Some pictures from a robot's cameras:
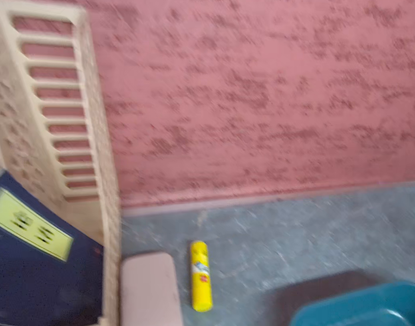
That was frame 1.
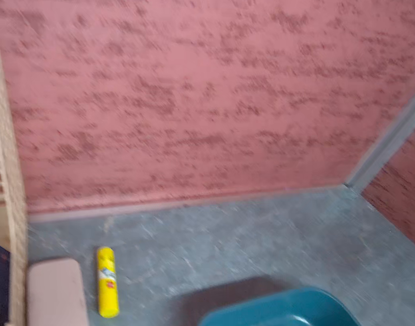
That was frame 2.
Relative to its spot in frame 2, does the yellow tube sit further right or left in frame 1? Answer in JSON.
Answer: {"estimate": "right"}
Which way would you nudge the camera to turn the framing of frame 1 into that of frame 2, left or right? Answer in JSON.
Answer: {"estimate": "right"}
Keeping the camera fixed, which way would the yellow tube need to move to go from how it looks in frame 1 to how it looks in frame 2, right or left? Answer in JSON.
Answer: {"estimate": "left"}
